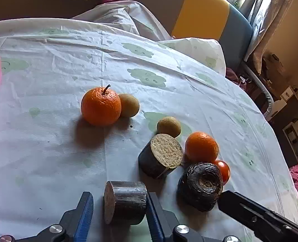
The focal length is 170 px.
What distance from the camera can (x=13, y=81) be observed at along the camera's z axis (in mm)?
148

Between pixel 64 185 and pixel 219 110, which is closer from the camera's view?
pixel 64 185

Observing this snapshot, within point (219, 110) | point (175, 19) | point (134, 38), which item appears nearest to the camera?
point (219, 110)

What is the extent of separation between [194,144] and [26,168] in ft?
0.521

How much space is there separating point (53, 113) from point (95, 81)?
0.076m

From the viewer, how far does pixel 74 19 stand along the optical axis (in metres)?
0.517

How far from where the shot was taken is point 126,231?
10.8 centimetres

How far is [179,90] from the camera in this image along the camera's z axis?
287 millimetres

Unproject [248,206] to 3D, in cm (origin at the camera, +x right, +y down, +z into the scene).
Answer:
(8.9, 6.7, 11.6)

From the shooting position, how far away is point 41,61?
187 mm

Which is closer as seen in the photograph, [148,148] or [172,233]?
[172,233]

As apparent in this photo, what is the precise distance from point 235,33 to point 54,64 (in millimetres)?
1346

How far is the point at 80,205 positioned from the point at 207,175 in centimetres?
11.7

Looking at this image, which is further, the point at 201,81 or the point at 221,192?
the point at 201,81

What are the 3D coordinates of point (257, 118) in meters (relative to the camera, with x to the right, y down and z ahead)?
(0.332, -0.021, 0.446)

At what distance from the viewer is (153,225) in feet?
0.274

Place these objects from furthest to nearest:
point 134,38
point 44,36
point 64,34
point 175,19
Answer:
1. point 175,19
2. point 134,38
3. point 64,34
4. point 44,36

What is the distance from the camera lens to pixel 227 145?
25.4 centimetres

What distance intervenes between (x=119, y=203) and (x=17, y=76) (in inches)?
7.20

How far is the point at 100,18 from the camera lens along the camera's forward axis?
1.744 ft

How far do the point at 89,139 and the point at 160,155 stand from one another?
0.065 meters

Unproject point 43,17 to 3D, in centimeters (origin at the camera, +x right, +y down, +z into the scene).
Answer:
(-55.4, -64.0, 72.3)

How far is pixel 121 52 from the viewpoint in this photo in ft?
0.927
